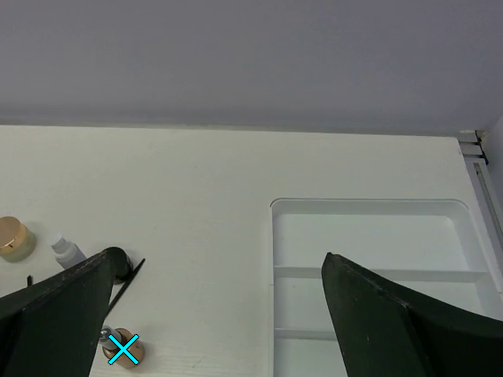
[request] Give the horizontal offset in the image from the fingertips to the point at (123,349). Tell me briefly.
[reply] Probably 0.103 metres left.
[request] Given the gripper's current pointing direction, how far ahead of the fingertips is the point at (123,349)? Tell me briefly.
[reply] Roughly 0.056 metres.
